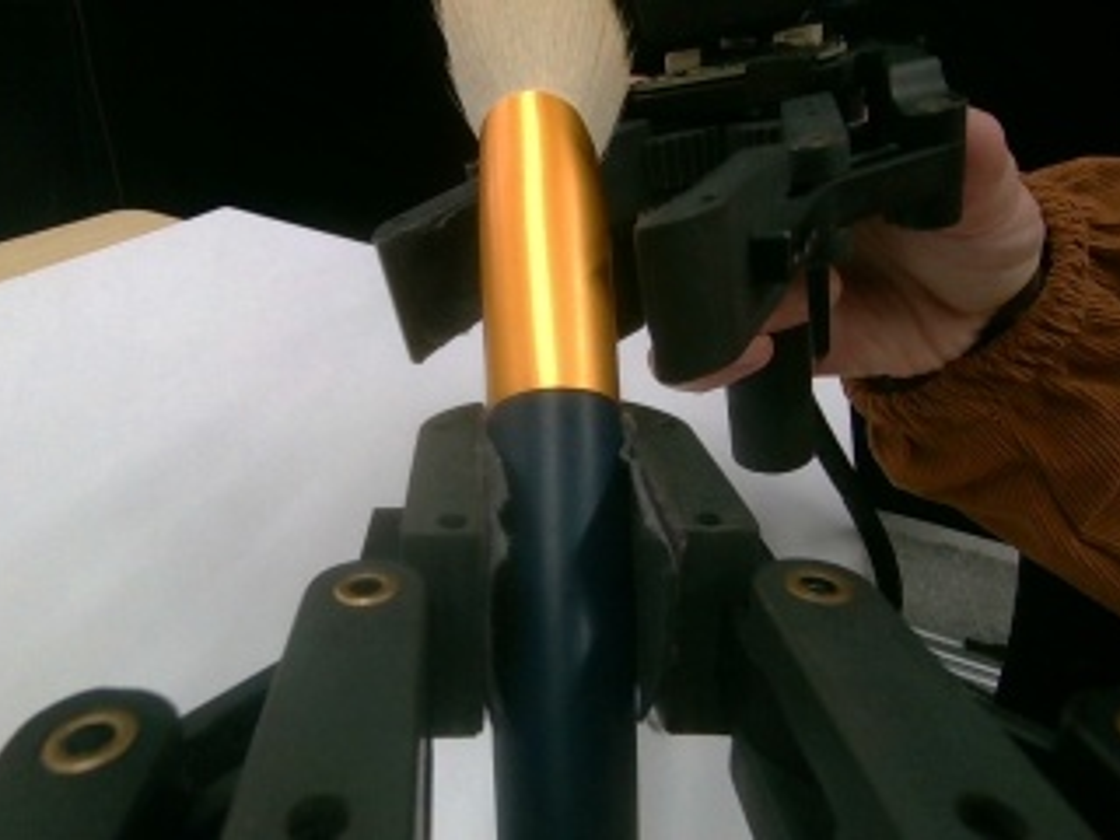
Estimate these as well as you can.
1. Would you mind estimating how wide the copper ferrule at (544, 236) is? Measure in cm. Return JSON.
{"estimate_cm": 1.6}
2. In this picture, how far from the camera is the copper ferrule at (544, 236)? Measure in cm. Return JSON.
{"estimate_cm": 9.4}
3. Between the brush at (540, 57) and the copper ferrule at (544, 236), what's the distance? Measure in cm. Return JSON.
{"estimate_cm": 2.5}
